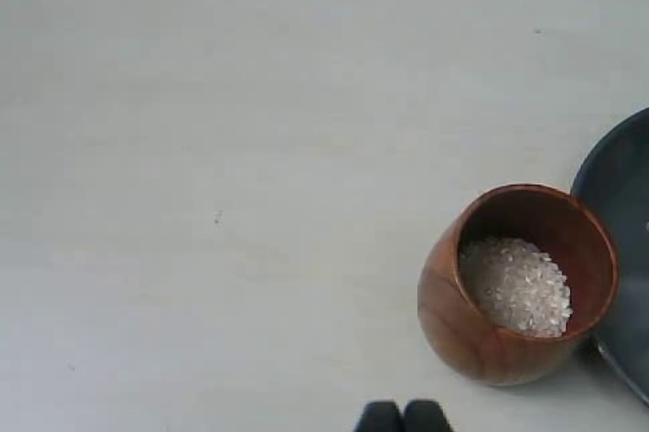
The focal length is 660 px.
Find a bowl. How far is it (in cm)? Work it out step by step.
Pixel: (543, 216)
Opposite edges: (446, 363), (584, 206)
Span in the image = √((584 - 446)² + (363 - 206)²) = 209 px
Real span ≈ 8.6 cm
Depth = focal length · real span / span in the image = 660 · 8.6 / 209 = 27.2 cm
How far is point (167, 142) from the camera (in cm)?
33.5
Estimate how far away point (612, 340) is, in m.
0.321
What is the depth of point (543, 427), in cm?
30.7
